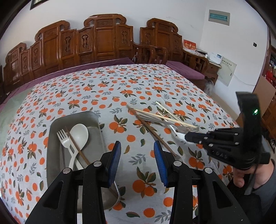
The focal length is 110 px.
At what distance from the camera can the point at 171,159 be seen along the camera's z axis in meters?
0.086

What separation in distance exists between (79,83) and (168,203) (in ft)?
1.825

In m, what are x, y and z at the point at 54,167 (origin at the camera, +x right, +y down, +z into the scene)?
(-0.168, 0.102, 0.146)

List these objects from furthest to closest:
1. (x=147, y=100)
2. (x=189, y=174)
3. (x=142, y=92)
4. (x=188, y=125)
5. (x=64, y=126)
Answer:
(x=142, y=92) > (x=147, y=100) > (x=188, y=125) > (x=64, y=126) > (x=189, y=174)

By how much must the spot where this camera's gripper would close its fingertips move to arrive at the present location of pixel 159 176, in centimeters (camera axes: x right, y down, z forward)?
(4.4, 8.7, 6.0)

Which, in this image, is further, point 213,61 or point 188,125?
point 213,61

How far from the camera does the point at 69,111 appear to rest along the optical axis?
301 millimetres

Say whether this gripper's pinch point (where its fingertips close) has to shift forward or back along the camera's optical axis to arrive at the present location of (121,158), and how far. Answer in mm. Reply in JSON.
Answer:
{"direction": "forward", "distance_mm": 85}

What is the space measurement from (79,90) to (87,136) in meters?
0.271

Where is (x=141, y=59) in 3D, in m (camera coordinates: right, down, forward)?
(0.038, -0.579, 0.945)

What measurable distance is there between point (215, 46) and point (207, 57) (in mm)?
289

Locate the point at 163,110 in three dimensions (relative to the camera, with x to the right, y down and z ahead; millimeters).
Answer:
(84, -23, 343)

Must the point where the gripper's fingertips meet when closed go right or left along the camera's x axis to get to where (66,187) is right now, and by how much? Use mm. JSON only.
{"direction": "left", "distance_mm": 47}

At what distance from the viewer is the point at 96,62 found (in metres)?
1.030

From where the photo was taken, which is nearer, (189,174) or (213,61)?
(189,174)

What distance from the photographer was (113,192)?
15.9 cm

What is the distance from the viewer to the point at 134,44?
100.0cm

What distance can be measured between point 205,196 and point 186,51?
1.740 m

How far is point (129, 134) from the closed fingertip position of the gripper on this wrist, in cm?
13.3

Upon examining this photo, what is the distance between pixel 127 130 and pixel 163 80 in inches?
14.91

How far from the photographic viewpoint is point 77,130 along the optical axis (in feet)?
0.731

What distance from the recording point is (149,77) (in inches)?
20.78

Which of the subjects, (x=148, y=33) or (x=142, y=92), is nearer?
(x=142, y=92)

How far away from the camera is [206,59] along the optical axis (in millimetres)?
963

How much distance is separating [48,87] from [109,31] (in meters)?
1.017

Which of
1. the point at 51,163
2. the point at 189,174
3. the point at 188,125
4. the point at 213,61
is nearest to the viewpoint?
the point at 189,174

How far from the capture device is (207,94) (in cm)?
149.7
